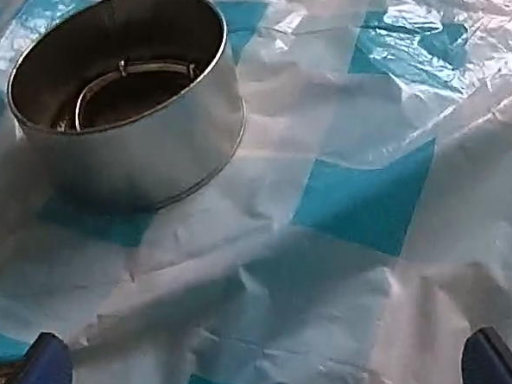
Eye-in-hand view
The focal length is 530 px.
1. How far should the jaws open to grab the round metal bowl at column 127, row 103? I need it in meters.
0.087 meters.
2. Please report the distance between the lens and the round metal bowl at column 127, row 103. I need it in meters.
0.244 meters.
